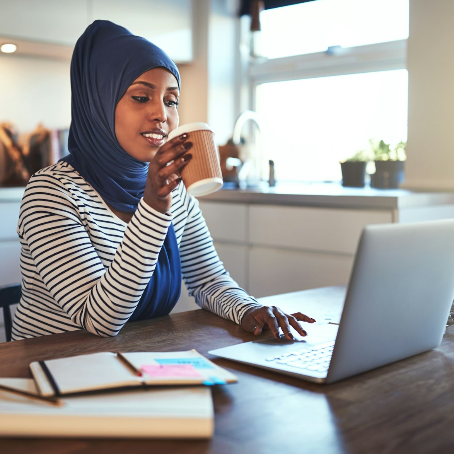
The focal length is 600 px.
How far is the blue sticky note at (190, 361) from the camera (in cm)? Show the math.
Opposite edges: (159, 363), (213, 364)
Physical span parallel to the image plane ≈ 7.0 cm
Apparent span = √((213 - 159)² + (364 - 363)²) = 54 px
Distance from the camera = focal length · physical span / apparent span = 600 · 7.0 / 54 = 77.8 cm
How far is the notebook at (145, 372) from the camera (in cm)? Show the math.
Opposite edges: (34, 381), (223, 368)
Physical span parallel to the image plane ≈ 22.9 cm
Apparent span = √((223 - 34)² + (381 - 368)²) = 189 px
Distance from the camera = focal length · physical span / apparent span = 600 · 22.9 / 189 = 72.7 cm
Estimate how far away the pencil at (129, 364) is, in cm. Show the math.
Opposite edges: (116, 353), (142, 376)
Physical span parallel to the image plane ≈ 4.2 cm
Apparent span = √((142 - 116)² + (376 - 353)²) = 35 px
Distance from the camera = focal length · physical span / apparent span = 600 · 4.2 / 35 = 72.0 cm
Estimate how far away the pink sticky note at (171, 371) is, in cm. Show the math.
Opposite edges: (141, 370), (199, 372)
Physical span parallel to the image plane ≈ 7.0 cm
Apparent span = √((199 - 141)² + (372 - 370)²) = 58 px
Distance from the camera = focal length · physical span / apparent span = 600 · 7.0 / 58 = 72.4 cm
